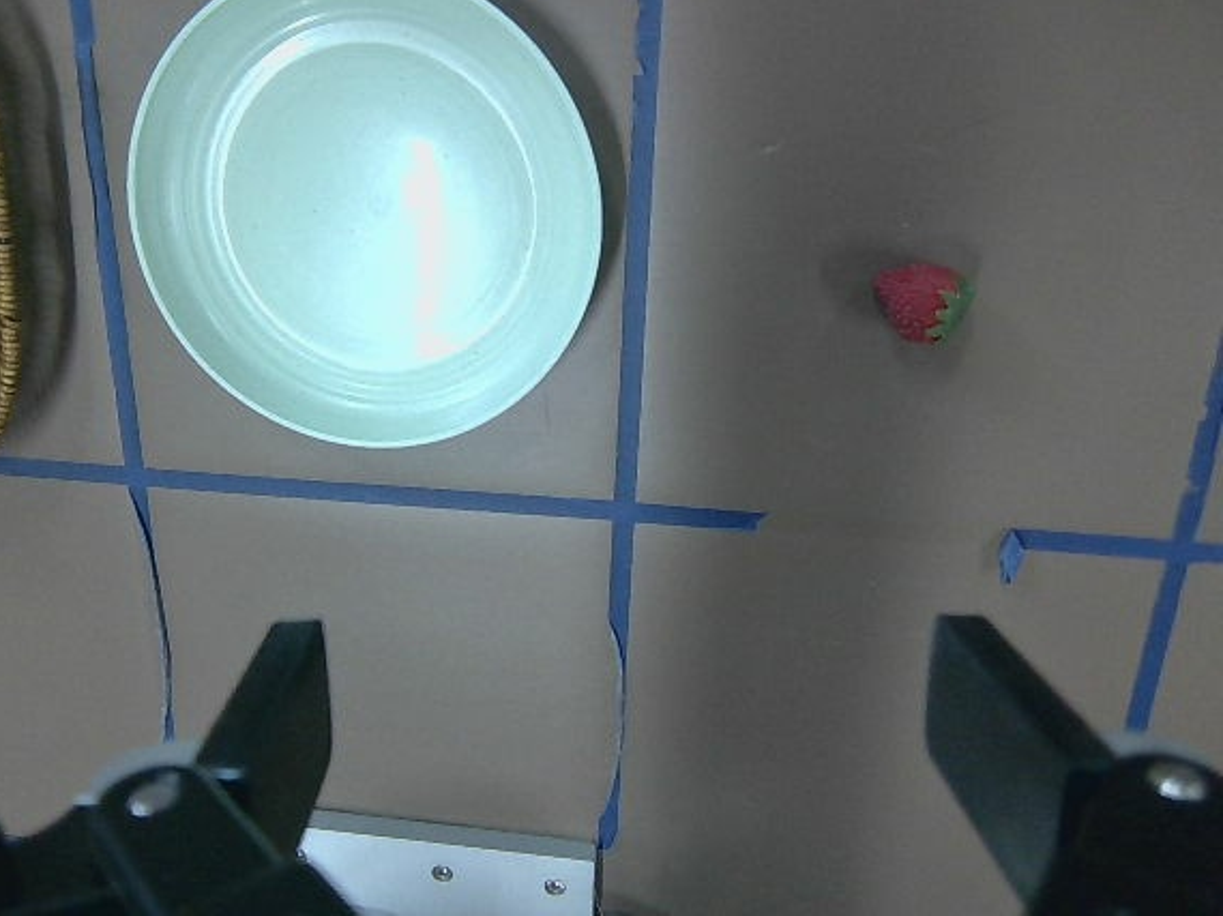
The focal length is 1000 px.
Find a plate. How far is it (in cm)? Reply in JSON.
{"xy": [361, 176], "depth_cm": 41.5}
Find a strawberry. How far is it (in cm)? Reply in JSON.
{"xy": [925, 299], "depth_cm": 38.1}
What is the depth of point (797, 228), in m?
0.405
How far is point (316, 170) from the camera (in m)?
0.416
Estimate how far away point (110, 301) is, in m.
0.457
